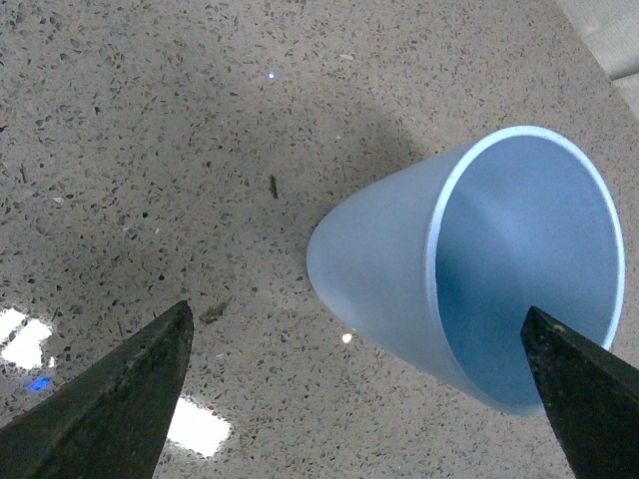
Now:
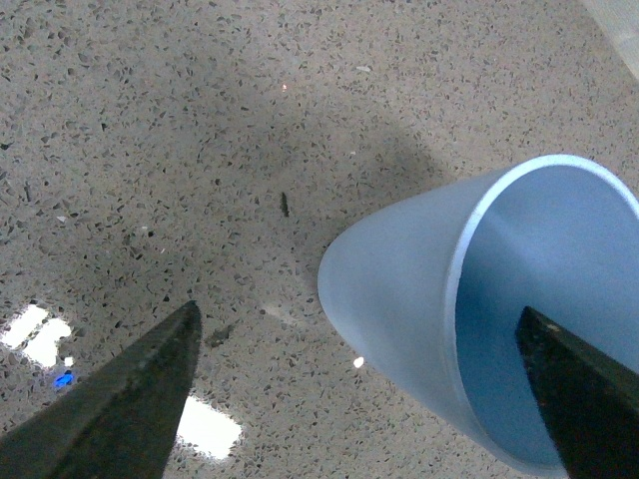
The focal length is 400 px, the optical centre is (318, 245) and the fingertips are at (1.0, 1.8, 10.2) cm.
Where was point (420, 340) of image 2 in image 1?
[406, 308]
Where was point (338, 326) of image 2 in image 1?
[328, 301]
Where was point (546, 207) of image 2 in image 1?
[516, 178]
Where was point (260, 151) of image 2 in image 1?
[249, 135]
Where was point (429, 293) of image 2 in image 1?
[410, 264]
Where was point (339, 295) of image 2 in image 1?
[328, 272]
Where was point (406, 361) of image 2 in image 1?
[396, 328]
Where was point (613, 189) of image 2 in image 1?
[576, 158]
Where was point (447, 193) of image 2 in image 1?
[422, 167]
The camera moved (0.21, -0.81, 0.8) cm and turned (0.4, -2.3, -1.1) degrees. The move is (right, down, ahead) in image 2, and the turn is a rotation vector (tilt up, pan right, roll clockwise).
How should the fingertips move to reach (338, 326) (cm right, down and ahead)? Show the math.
In image 1: (328, 301)
Lens distortion: small
Without the rotation = (328, 301) rotated by (-0.4, 2.3, 1.1) degrees = (343, 304)
Parallax in y = 304 - 326 = -22 px
Pixels from centre = 304 - 245 = 59 px
Depth = (focal length * move down - pixels from centre * move ahead) / parallax = (400 * (-0.81) - 59 * 0.8) / (-22) = (-324 - 47.2) / (-22) = -371.2 / (-22) = 16.9 cm
Right of the camera = (x - centre x) * depth / focal length = (338 - 318) * 16.9 / 400 = 0.8 cm
Down from the camera = (y - centre y) * depth / focal length = (326 - 245) * 16.9 / 400 = 3.4 cm
Offset = (right, down, depth) - fingertips = (0.8, 3.4, 16.9) - (1.0, 1.8, 10.2) = (-0.2, 1.6, 6.7) cm
Between the fingers? no
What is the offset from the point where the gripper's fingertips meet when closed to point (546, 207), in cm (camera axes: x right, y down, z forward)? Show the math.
In image 1: (516, 178)
Lens distortion: small
Without the rotation = (516, 178) rotated by (-0.4, 2.3, 1.1) degrees = (537, 184)
Parallax in y = 184 - 207 = -23 px
Pixels from centre = 184 - 245 = -61 px
Depth = (focal length * move down - pixels from centre * move ahead) / parallax = (400 * (-0.81) - (-61) * 0.8) / (-23) = (-324 - (-48.8)) / (-23) = -275.2 / (-23) = 12.0 cm
Right of the camera = (x - centre x) * depth / focal length = (546 - 318) * 12.0 / 400 = 6.8 cm
Down from the camera = (y - centre y) * depth / focal length = (207 - 245) * 12.0 / 400 = -1.1 cm
Offset = (right, down, depth) - fingertips = (6.8, -1.1, 12.0) - (1.0, 1.8, 10.2) = (5.8, -2.9, 1.8) cm
Between the fingers? no
